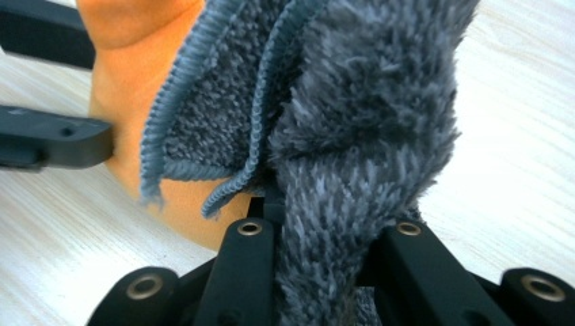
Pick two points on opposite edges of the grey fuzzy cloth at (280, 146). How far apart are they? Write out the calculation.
True size ≈ 7.5 cm
Edge pixels: (146, 125), (438, 171)
Size in the image = √((438 − 146)² + (171 − 125)²) = 296 px
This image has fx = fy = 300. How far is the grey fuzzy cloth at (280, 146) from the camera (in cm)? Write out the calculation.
Depth = focal length × true size / size in the image = 300 × 7.5 / 296 = 7.6 cm
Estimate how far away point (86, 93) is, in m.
0.204
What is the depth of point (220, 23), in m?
0.067
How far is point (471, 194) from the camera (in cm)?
18.4
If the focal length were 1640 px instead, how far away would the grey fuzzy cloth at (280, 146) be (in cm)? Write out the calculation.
Depth = focal length × true size / size in the image = 1640 × 7.5 / 296 = 41.6 cm
